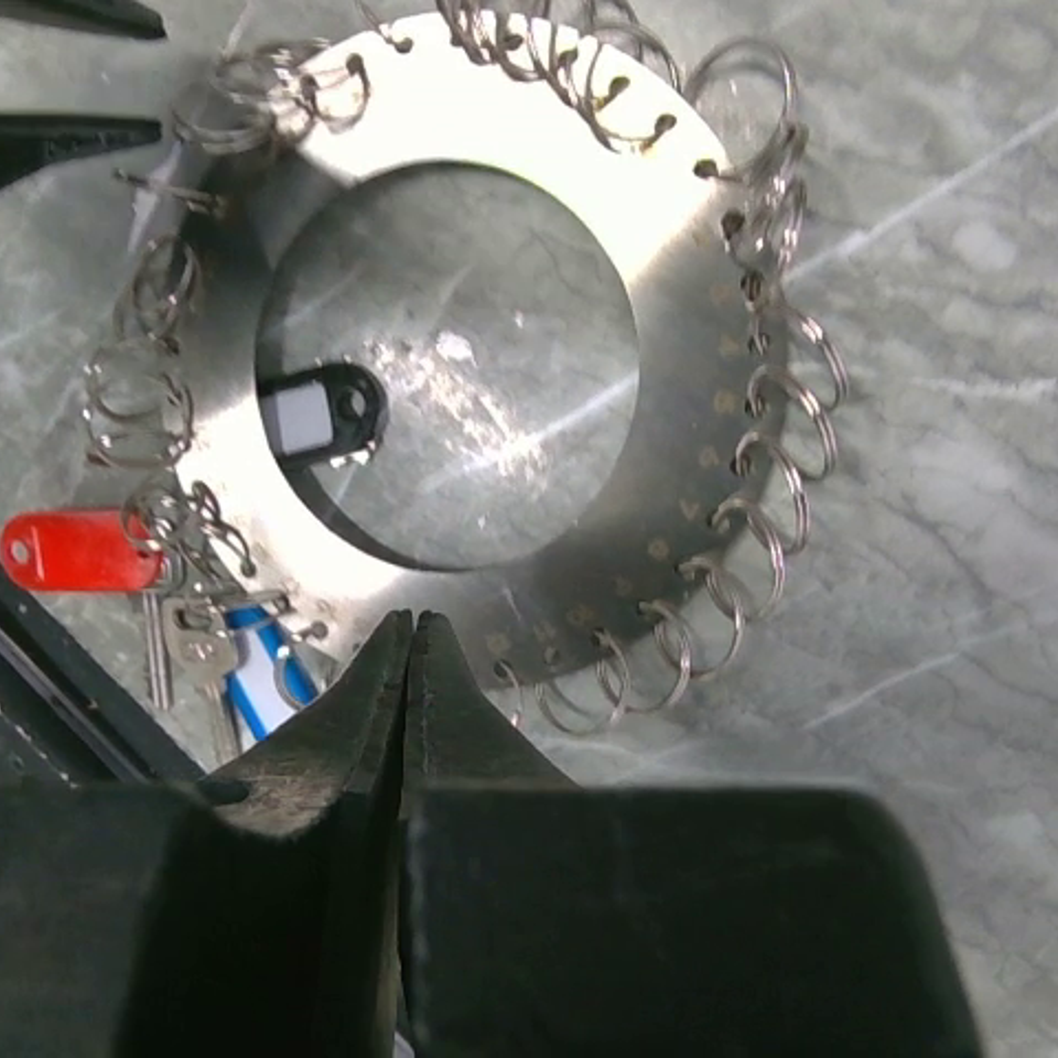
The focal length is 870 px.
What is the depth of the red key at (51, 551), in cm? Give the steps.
Real span ~ 3.5 cm
Edges: (1, 551), (142, 551)
Span in pixels = 142 - 1 = 141 px
Depth = focal length * real span / span in pixels = 870 * 3.5 / 141 = 21.6 cm
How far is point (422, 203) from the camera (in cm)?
18.3
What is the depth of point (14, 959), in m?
0.030
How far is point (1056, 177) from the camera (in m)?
0.141
